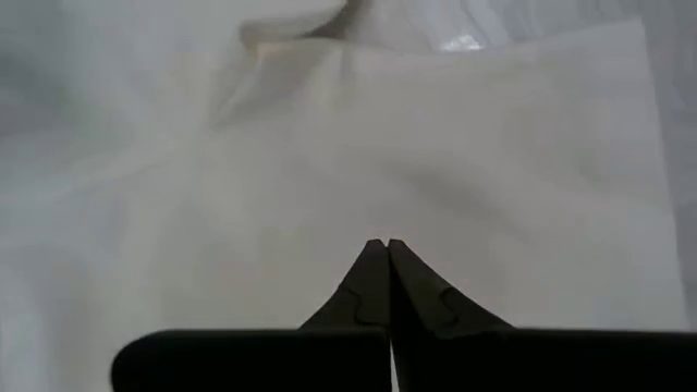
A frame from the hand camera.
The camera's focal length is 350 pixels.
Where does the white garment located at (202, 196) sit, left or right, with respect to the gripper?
Hmm, left.
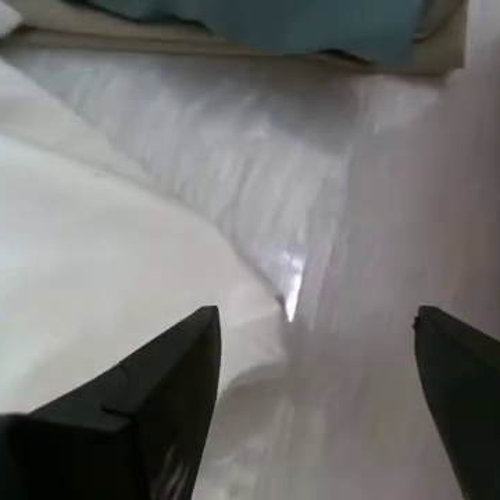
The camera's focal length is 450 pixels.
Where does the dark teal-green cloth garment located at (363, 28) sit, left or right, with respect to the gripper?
Hmm, right.
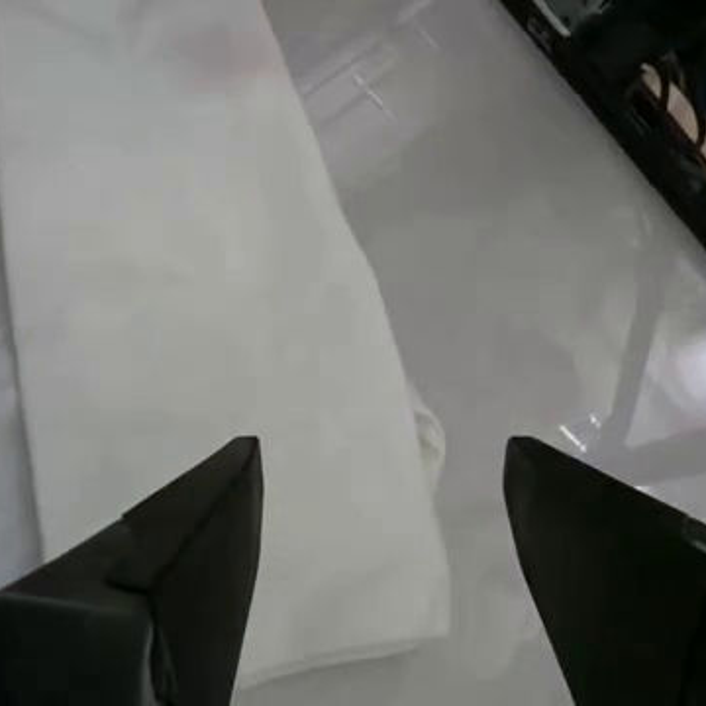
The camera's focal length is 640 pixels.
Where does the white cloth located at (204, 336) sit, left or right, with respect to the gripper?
Hmm, left.
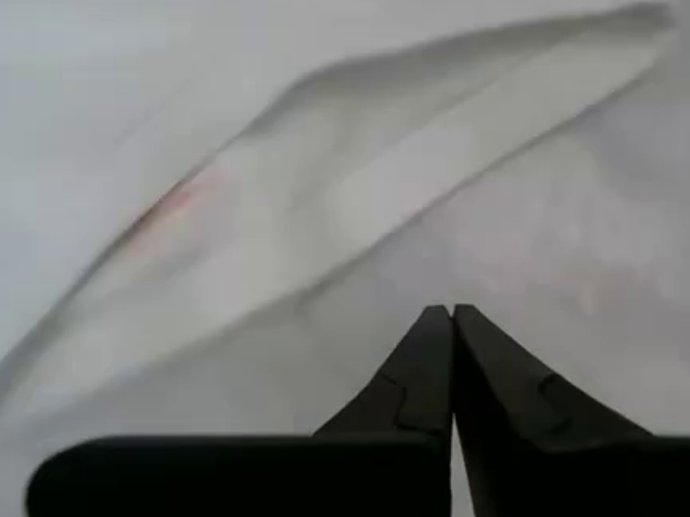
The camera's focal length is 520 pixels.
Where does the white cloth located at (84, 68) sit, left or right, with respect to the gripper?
Hmm, left.
